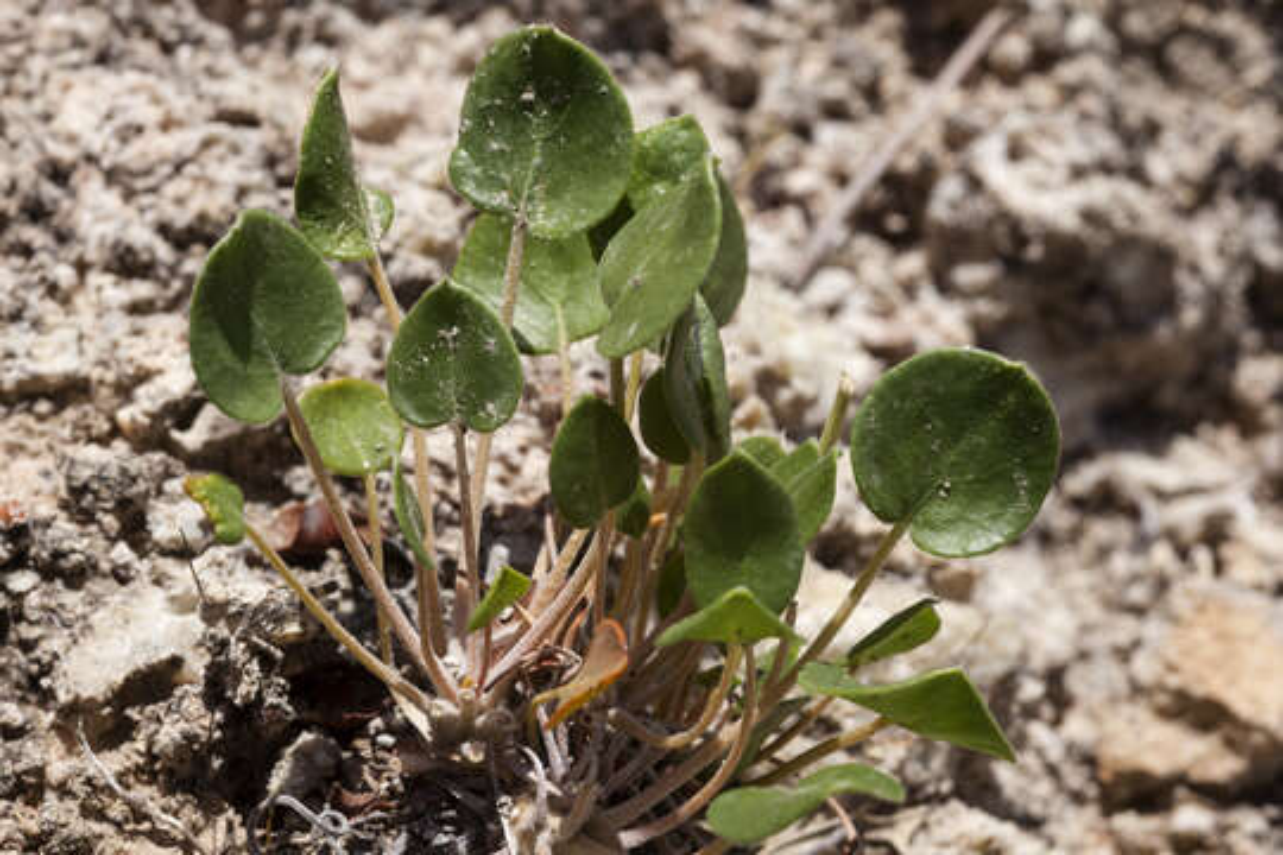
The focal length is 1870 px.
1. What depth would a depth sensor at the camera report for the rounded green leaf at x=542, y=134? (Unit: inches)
Around 7.0 inches.
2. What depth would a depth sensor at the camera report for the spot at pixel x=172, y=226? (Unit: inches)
Around 8.4 inches.
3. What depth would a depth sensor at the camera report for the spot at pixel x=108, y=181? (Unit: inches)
Around 8.5 inches.
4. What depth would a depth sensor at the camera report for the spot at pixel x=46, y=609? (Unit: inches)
Around 7.3 inches.
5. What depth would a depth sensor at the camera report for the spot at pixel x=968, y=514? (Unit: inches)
Around 6.7 inches.
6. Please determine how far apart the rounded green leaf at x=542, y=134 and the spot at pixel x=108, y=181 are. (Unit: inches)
Estimated: 2.6 inches.
